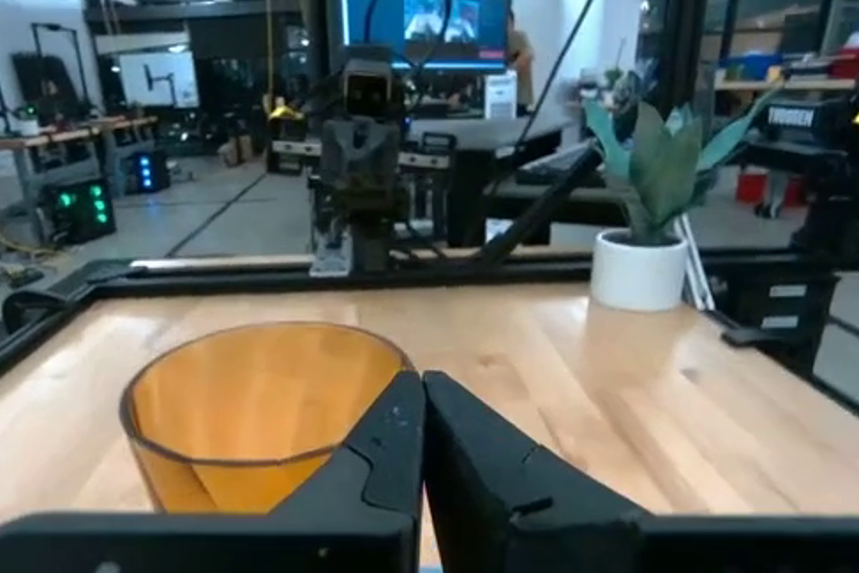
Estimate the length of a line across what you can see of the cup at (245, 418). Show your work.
Real span ~ 8.6 cm
Endpoints: (136, 458), (408, 361)
Apparent span = sqrt((408 - 136)**2 + (458 - 361)**2) = 289 px
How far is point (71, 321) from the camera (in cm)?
69.0
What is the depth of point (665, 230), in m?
0.64
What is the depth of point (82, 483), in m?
0.40
